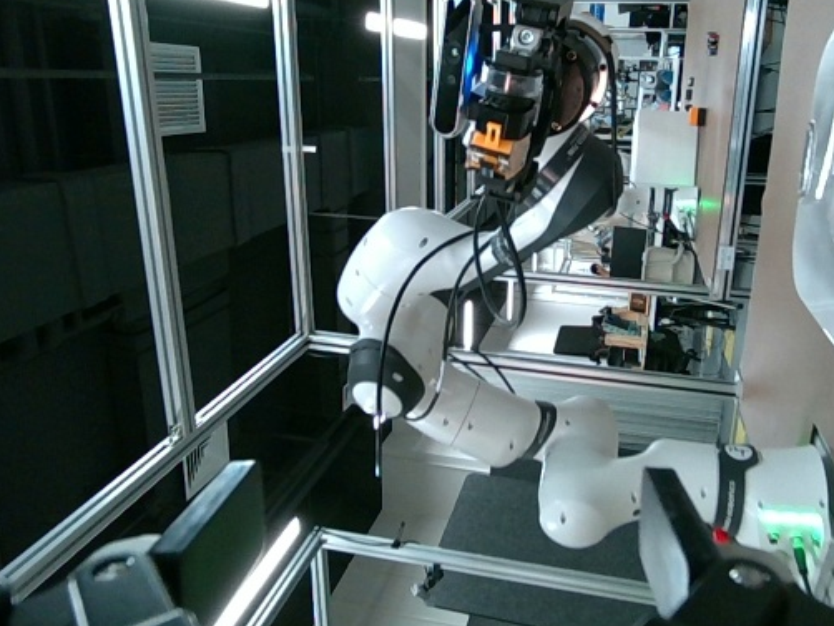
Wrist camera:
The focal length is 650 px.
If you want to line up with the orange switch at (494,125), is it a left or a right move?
Right
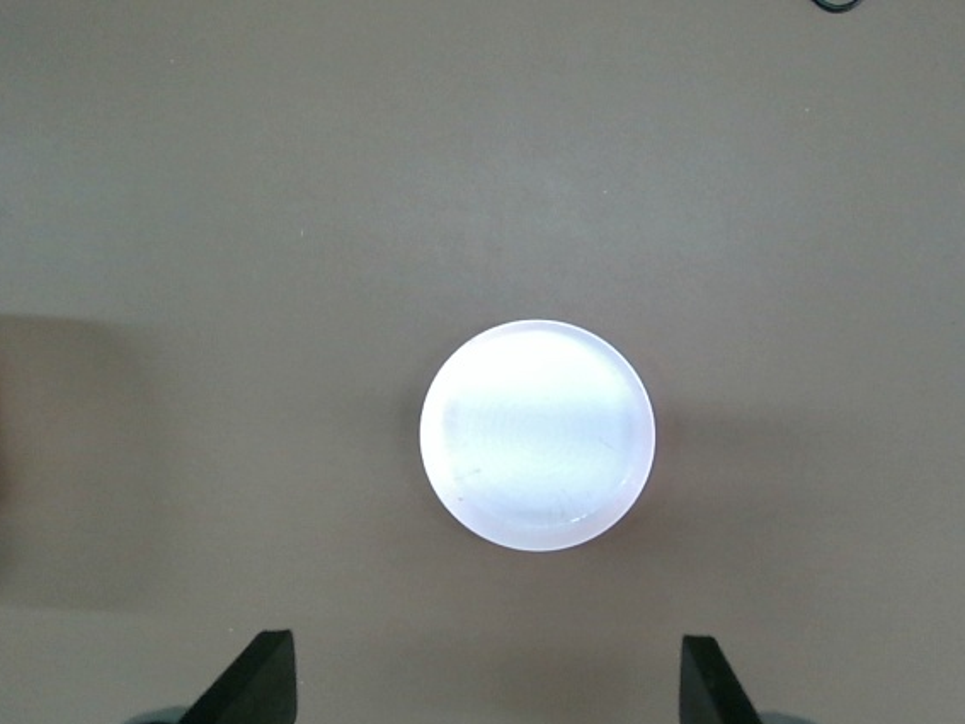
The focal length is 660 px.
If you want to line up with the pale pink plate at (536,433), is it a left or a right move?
Right
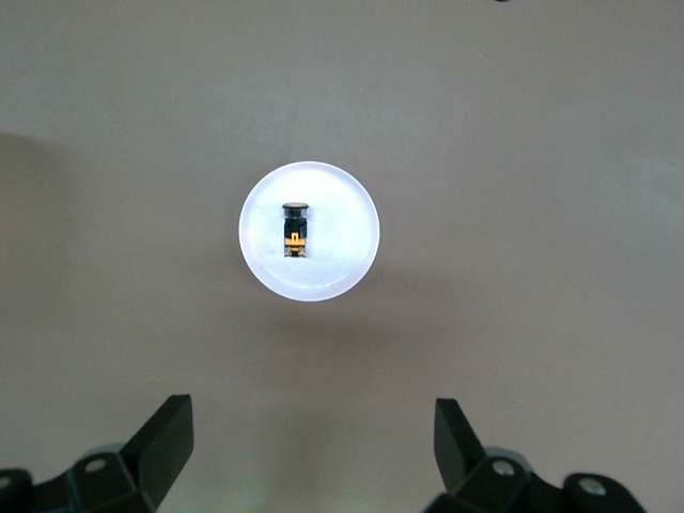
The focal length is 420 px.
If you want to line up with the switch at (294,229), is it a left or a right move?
Left
